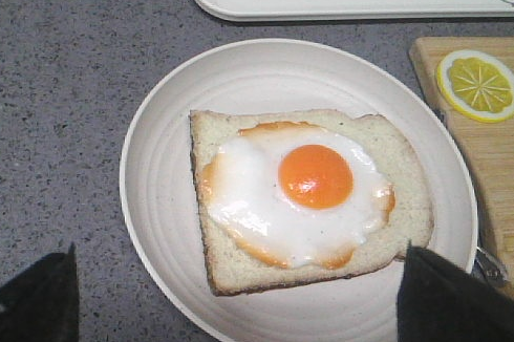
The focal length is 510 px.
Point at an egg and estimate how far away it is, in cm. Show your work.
Position in the image: (293, 189)
Endpoints: (238, 134), (354, 250)
Apparent size = √((354 − 238)² + (250 − 134)²) = 164 px
Physical size ≈ 9.0 cm
Depth = focal length × physical size ÷ apparent size = 510 × 9.0 ÷ 164 = 28.0 cm
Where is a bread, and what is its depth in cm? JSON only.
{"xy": [237, 273], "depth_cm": 26.2}
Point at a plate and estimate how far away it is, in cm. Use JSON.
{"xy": [335, 323], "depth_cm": 26.9}
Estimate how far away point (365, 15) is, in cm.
38.3
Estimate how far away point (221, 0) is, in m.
0.38
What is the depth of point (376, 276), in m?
0.29
